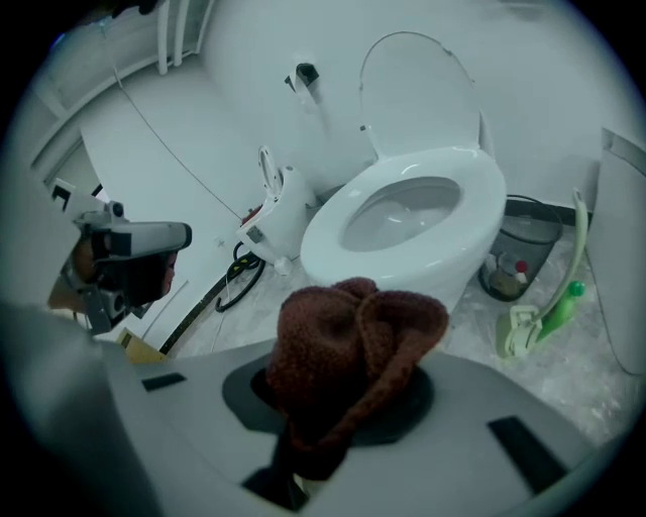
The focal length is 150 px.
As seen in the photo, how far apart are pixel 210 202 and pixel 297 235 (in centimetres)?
107.3

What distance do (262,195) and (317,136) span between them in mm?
954

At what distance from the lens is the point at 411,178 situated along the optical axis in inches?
13.93

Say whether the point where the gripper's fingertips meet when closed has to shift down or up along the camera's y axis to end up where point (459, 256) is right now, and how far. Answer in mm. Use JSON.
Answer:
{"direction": "up", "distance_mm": 53}

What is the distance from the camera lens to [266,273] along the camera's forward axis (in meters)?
1.23

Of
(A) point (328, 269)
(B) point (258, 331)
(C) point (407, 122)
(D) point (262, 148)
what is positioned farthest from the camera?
(D) point (262, 148)

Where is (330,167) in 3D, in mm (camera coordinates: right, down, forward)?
(12, -694, 1078)

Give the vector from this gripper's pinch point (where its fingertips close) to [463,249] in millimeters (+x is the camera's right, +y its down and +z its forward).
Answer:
(135, -60, 11)

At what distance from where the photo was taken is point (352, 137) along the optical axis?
31.66 inches

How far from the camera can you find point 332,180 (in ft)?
3.82

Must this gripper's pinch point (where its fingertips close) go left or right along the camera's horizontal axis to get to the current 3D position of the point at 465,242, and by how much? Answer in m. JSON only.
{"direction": "right", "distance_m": 0.139}

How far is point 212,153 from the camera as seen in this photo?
1.17 meters

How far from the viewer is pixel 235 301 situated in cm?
110.2

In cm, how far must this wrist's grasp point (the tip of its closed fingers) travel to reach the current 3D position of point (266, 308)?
90.6

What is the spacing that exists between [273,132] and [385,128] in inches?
48.15

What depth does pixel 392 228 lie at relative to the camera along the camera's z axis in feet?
1.58

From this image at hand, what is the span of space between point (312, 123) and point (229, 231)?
130.4 cm

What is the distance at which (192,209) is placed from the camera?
46.31 inches

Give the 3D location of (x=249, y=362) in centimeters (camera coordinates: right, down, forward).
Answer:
(-4.1, 5.4, 6.4)

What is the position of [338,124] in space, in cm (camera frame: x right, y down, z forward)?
(6.1, -83.5, 78.3)

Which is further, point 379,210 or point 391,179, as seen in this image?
point 379,210

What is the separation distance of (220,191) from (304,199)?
3.381 feet

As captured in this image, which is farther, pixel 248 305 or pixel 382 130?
pixel 248 305

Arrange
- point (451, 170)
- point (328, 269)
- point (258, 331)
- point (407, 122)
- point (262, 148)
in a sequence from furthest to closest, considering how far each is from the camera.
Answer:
point (262, 148) → point (258, 331) → point (407, 122) → point (451, 170) → point (328, 269)

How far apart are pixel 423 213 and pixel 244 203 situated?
5.510 ft

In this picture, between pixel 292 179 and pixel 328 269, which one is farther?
pixel 292 179

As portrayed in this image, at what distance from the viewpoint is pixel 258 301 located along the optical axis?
0.98 m
